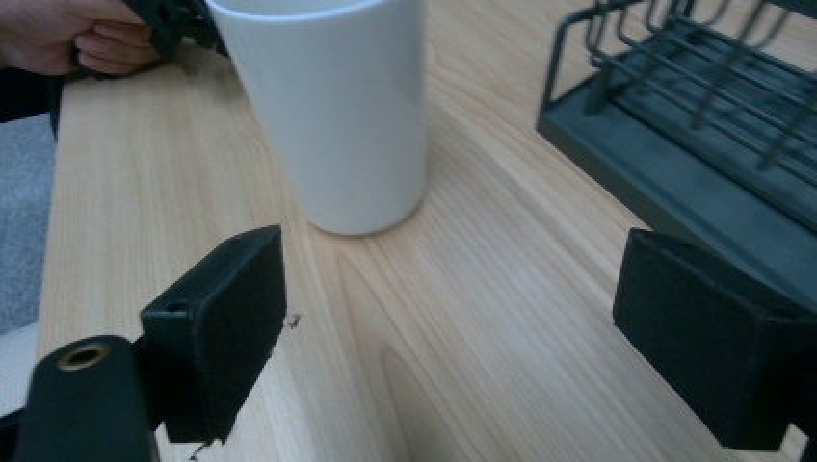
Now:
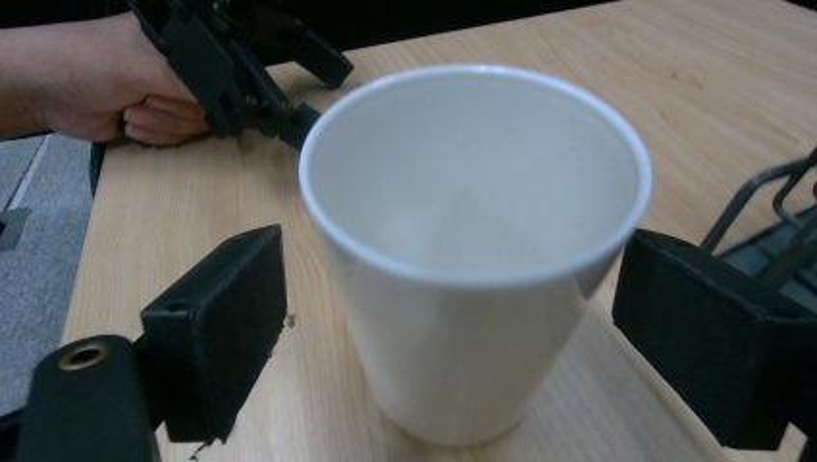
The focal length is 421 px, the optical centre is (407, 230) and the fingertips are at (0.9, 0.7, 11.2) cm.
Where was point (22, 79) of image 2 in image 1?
out of view
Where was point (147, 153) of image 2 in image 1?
[102, 83]
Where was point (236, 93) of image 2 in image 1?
[171, 4]
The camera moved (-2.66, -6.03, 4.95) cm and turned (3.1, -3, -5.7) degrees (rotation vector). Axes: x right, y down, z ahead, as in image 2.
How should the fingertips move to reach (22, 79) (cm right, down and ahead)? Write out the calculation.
Match in image 1: out of view, so can't triangulate
Estimated depth: about 21.8 cm
Right of the camera: about -20.2 cm
Down from the camera: about -7.9 cm
From the fingertips = (right, down, depth) - fingertips = (-20.2, -7.9, 21.8) - (0.9, 0.7, 11.2) = (-21.1, -8.6, 10.6) cm
Is that point where the fingertips would close? no
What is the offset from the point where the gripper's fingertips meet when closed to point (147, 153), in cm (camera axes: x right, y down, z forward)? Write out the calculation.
Match in image 1: (102, 83)
Lens distortion: small
Without the rotation = (102, 83) rotated by (-3.1, 3, 5.7) degrees = (153, 86)
Disparity in y = 86 - 153 = -67 px
Pixels from centre = 86 - 230 = -144 px
Depth = (focal length * move down - pixels from centre * move ahead) / disparity = (421 * (-6.03) - (-144) * 4.95) / (-67) = (-2538.63 - (-712.8)) / (-67) = -1825.83 / (-67) = 27.3 cm
Right of the camera: about -17.1 cm
Down from the camera: about -5.1 cm
From the fingertips = (right, down, depth) - fingertips = (-17.1, -5.1, 27.3) - (0.9, 0.7, 11.2) = (-18.0, -5.8, 16.1) cm
Is that point where the fingertips would close? no
